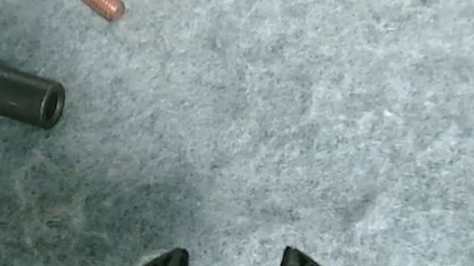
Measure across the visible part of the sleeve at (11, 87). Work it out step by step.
True size ≈ 1.7 cm
Opposite edges: (2, 115), (17, 69)
Size in pixels = sqrt((17 - 2)^2 + (115 - 69)^2) = 48 px
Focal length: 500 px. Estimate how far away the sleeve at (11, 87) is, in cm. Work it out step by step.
Distance from the camera = focal length * true size / size in pixels = 500 * 1.7 / 48 = 17.7 cm
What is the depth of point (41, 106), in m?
0.180
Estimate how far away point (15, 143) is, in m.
0.187
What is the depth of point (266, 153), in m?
0.186
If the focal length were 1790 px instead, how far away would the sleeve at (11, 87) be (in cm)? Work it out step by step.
Distance from the camera = focal length * true size / size in pixels = 1790 * 1.7 / 48 = 63.4 cm
